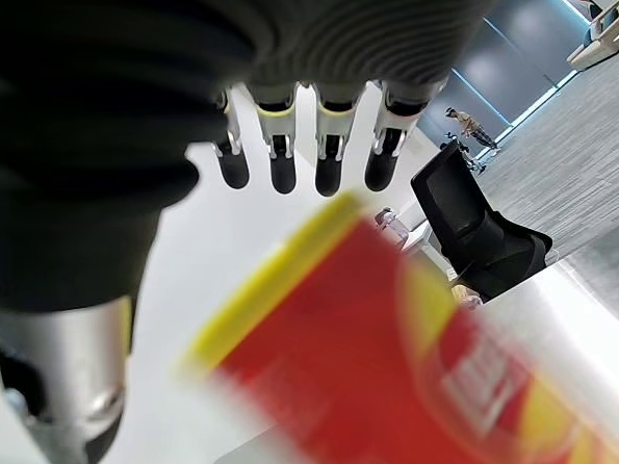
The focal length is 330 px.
Behind the spot at pixel (596, 291), at a greater camera distance, sits the spot at pixel (549, 272), by 6 centimetres.
Behind the spot at pixel (340, 32), at a greater camera distance, sits the spot at pixel (314, 382), by 2 centimetres.
Along the camera's viewing axis, the spot at pixel (418, 20) is 7 centimetres out.
The depth of the spot at pixel (265, 358) is 9 centimetres.
In this image, the depth of the spot at pixel (346, 293) is roughly 10 centimetres.
The distance from the spot at pixel (265, 358) to the spot at pixel (596, 291) is 32 centimetres.
